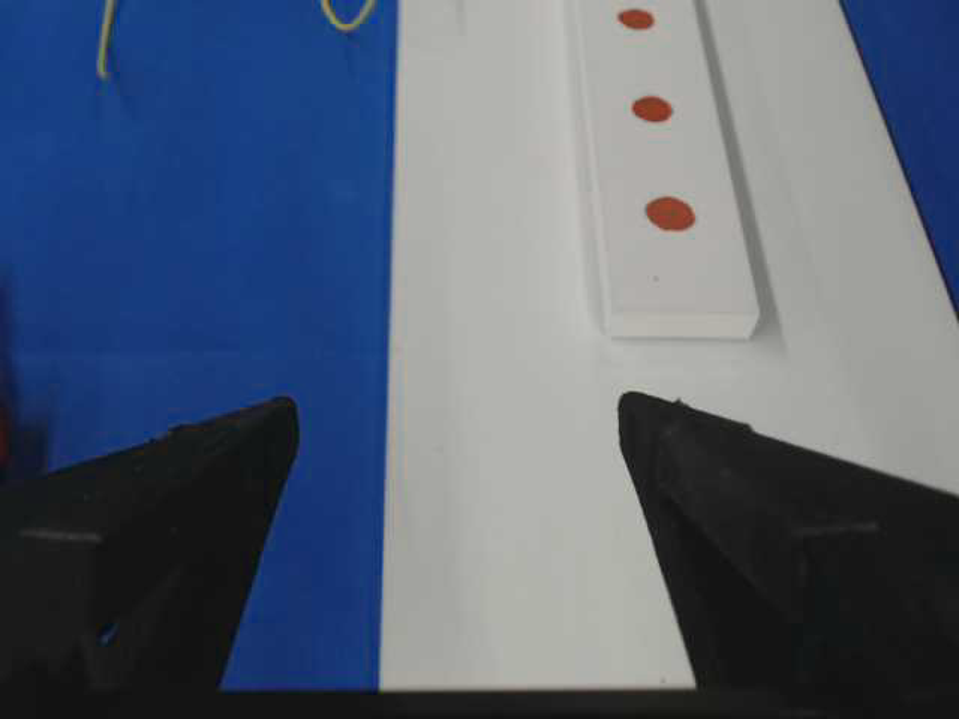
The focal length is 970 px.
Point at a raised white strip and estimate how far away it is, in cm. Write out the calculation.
Position in the image: (675, 286)
Edge pixels: (583, 180), (730, 160)
Apparent size = sqrt((730 - 583)^2 + (180 - 160)^2) = 148 px
True size ≈ 6.0 cm
Depth = focal length * true size / apparent size = 970 * 6.0 / 148 = 39.3 cm
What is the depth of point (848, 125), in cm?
43.3
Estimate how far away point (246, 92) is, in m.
0.440
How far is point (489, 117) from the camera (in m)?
0.431
